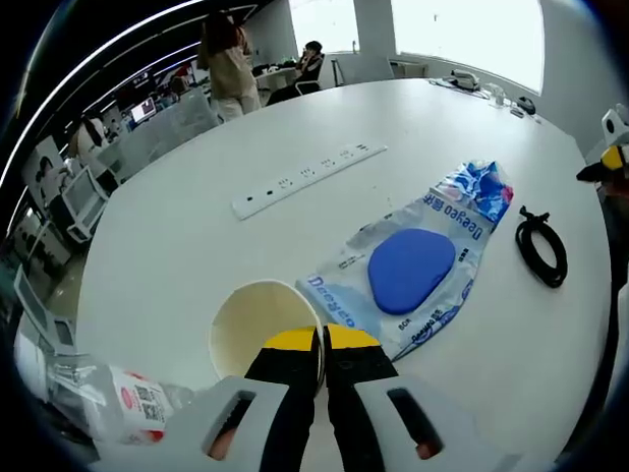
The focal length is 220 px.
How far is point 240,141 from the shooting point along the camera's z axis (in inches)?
19.87

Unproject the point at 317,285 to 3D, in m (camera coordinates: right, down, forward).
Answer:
(0.002, 0.044, 0.189)

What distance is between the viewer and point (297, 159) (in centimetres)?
38.5

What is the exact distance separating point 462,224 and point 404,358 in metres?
0.165

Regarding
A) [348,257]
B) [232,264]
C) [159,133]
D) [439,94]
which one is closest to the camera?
[348,257]

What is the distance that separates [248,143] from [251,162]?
0.112 m

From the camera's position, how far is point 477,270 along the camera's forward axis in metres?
0.185

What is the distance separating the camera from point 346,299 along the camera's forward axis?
0.182 metres

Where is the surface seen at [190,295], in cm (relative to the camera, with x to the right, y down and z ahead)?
(-15.0, 7.2, 22.2)

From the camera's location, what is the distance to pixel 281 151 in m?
0.421

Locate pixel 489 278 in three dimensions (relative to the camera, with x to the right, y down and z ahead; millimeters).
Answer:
(190, 48, 175)

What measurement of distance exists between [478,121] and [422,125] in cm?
27.3

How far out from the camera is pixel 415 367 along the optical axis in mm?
141

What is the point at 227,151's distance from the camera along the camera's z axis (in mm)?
482

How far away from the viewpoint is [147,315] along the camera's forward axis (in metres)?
0.206

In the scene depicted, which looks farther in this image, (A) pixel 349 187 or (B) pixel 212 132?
(B) pixel 212 132

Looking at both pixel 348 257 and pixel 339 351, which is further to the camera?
pixel 348 257

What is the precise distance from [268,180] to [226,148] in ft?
0.830

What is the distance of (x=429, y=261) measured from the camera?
0.194m

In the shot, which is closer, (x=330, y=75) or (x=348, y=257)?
(x=348, y=257)

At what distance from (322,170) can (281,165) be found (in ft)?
0.274

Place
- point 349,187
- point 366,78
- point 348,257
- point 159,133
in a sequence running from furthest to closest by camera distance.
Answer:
point 366,78, point 159,133, point 349,187, point 348,257

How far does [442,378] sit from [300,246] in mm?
204
